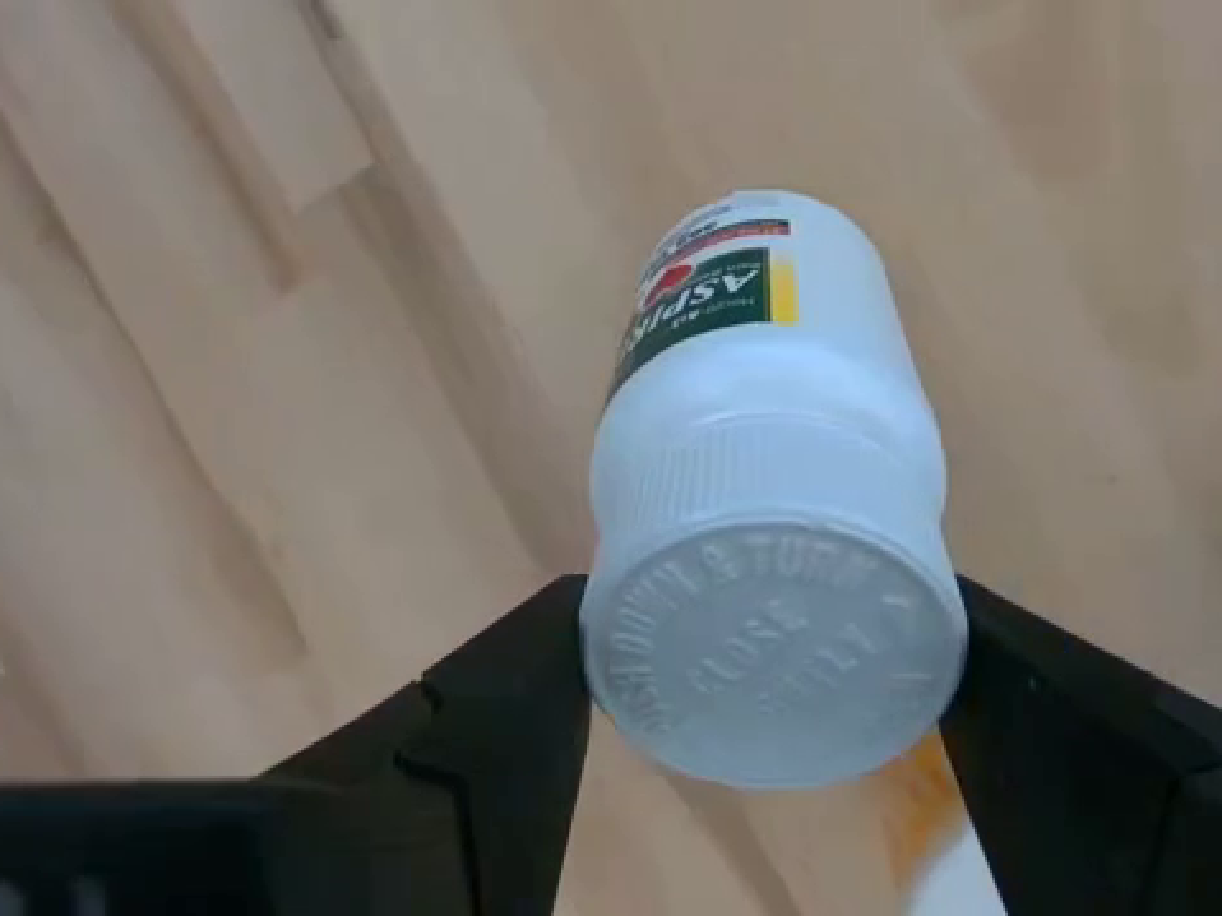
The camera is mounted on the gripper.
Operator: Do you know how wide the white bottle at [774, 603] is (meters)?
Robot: 0.04
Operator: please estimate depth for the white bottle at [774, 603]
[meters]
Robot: 0.09
